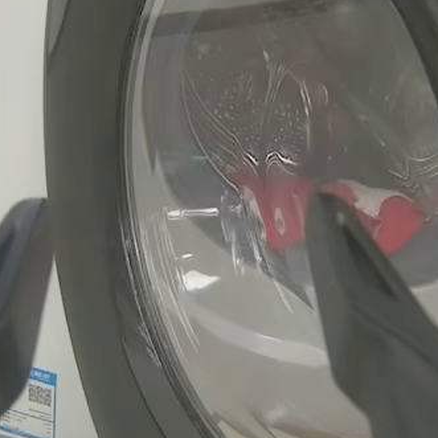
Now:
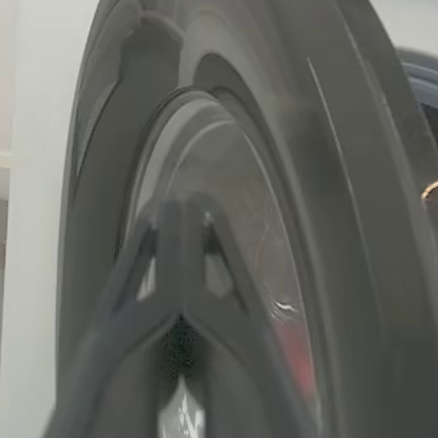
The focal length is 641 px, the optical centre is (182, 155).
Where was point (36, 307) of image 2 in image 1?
[22, 153]
